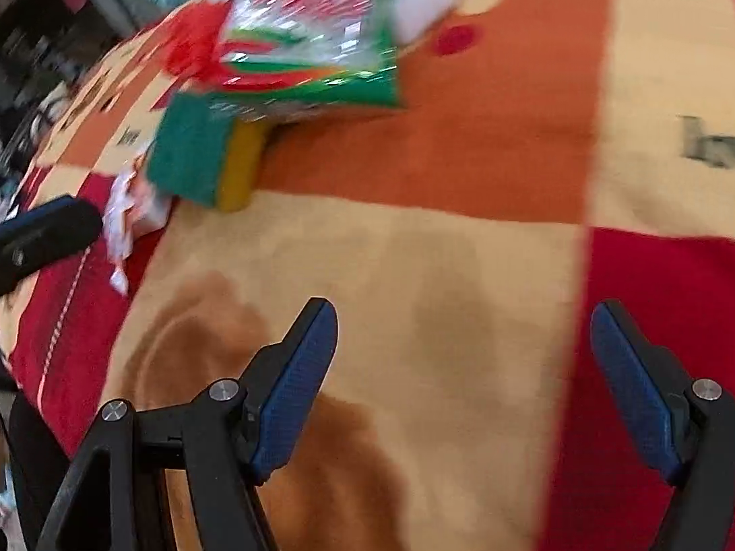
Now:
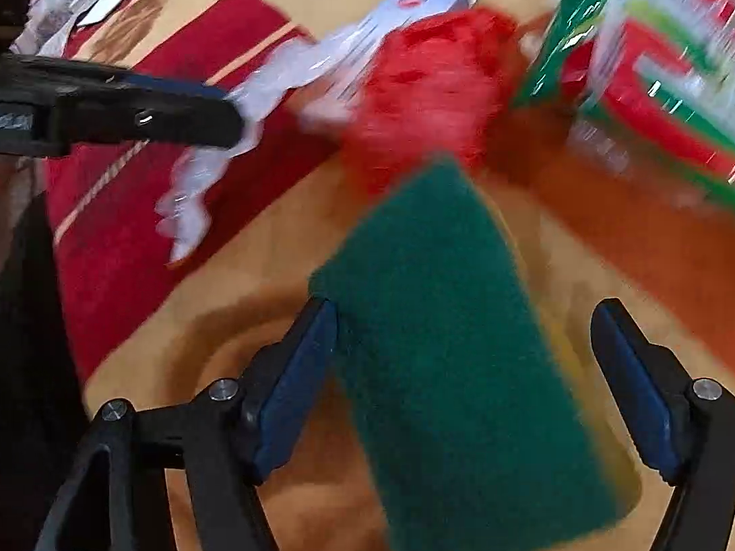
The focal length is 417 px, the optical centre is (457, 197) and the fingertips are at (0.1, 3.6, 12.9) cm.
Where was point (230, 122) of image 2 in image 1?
[92, 220]
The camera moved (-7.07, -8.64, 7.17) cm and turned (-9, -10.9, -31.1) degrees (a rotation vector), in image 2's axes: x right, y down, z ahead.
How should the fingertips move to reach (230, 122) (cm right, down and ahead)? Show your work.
Same point in image 1: (92, 220)
Lens distortion: too large to triangulate
Depth by eye ≈ 12.9 cm
Right of the camera ≈ -8.0 cm
Down from the camera ≈ -2.6 cm
Offset = (right, down, depth) - fingertips = (-8.0, -2.6, 12.9) - (0.1, 3.6, 12.9) = (-8.1, -6.2, 0.0) cm
Between the fingers? no
